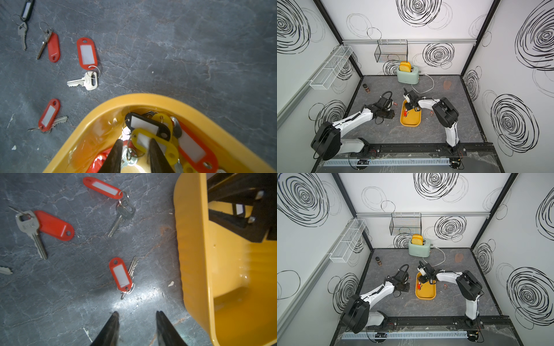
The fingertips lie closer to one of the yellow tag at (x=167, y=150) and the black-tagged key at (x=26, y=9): the yellow tag.
